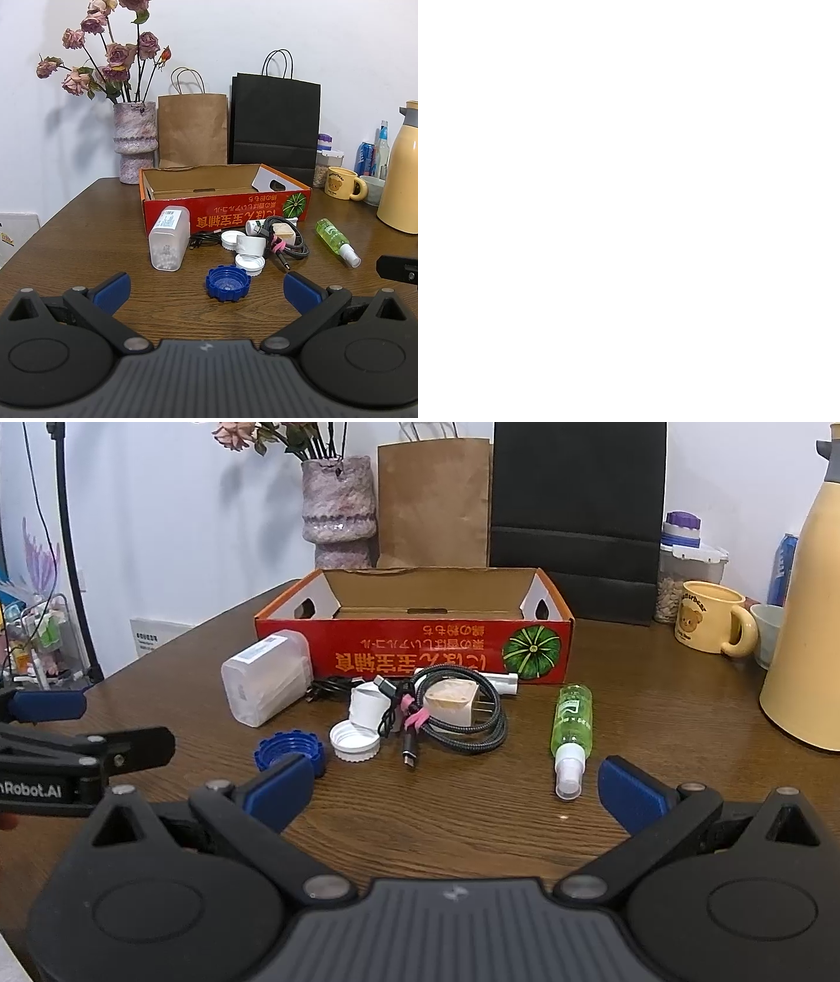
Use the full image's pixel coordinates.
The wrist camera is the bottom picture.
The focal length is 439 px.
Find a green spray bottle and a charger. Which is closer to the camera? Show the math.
Green spray bottle: pixel (569, 730), depth ≈ 32.3 cm
Charger: pixel (457, 708), depth ≈ 35.8 cm
Compare the depths: 32.3 < 35.8
Closer: green spray bottle
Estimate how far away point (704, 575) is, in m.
0.572
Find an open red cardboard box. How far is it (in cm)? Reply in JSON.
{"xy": [415, 642], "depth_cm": 43.2}
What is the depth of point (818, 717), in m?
0.309
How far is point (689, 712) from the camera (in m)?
0.394
